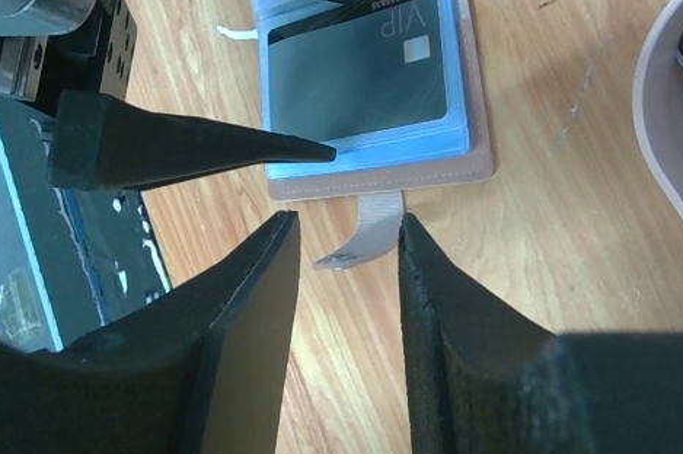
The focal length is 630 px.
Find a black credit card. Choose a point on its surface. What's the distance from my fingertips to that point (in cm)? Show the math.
Where the fingertips would meet: at (343, 227), depth ≈ 14.9 cm
Black credit card: at (354, 57), depth ≈ 24.6 cm
Forward = object depth − fingertip depth = 24.6 − 14.9 = 9.7 cm
Right of the fingertips ≈ 0.0 cm
Down from the fingertips ≈ -5.4 cm
Total distance = √(forward² + right² + down²) = √(9.7² + 0.0² + (-5.4)²) = 11.1 cm
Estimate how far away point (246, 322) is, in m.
0.089
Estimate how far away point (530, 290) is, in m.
0.222
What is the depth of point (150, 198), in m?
0.343
